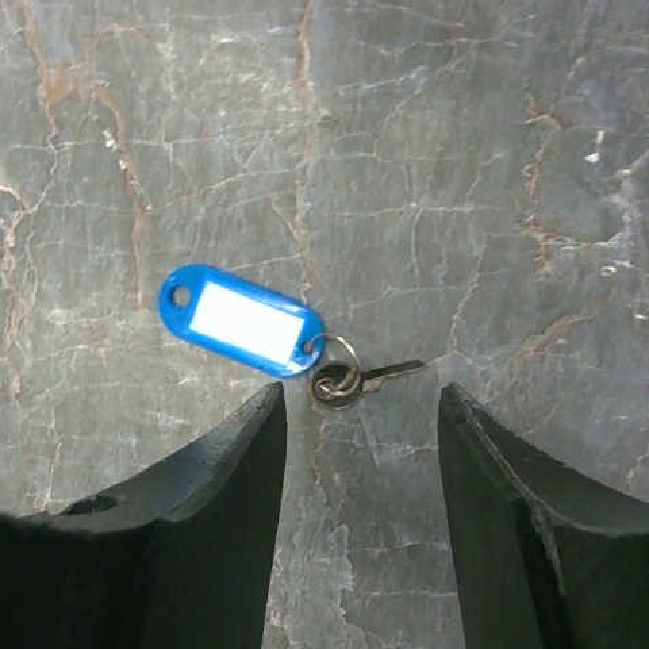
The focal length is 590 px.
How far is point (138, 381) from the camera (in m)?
0.170
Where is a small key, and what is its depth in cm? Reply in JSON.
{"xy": [334, 371], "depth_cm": 16.7}
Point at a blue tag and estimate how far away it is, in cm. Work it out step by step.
Pixel: (219, 311)
Endpoints: (162, 289), (321, 352)
Size in the image = sqrt((321 - 162)^2 + (352 - 289)^2) = 171 px
Actual size ≈ 4.9 cm
Distance from the camera = focal length * actual size / size in the image = 590 * 4.9 / 171 = 16.9 cm
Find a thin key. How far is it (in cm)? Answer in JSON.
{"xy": [375, 377], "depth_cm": 16.7}
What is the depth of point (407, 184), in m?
0.162
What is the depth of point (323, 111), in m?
0.161
